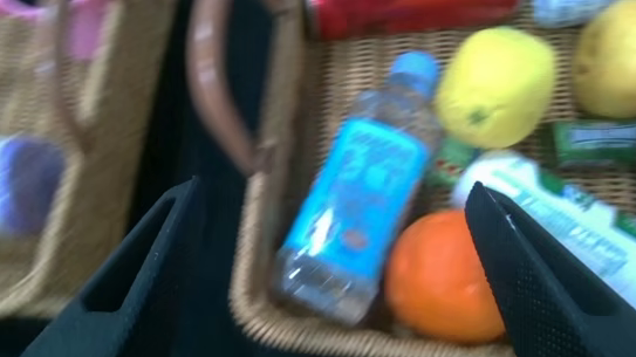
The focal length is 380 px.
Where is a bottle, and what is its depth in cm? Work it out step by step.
Location: (334, 251)
Endpoints: (326, 160), (408, 200)
Size in the image = √((408 − 326)² + (200 − 160)²) = 91 px
Actual size ≈ 5.1 cm
Distance = focal length × actual size / size in the image = 380 × 5.1 / 91 = 21.3 cm
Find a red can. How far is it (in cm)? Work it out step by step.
Location: (344, 16)
Endpoints: (308, 18), (505, 18)
Size in the image = 505 − 308 = 197 px
Actual size ≈ 14.4 cm
Distance = focal length × actual size / size in the image = 380 × 14.4 / 197 = 27.8 cm
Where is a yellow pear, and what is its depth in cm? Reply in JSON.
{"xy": [628, 67], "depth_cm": 22.3}
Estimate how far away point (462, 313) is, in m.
0.177
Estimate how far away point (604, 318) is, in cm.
7.8
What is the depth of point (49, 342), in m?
0.073
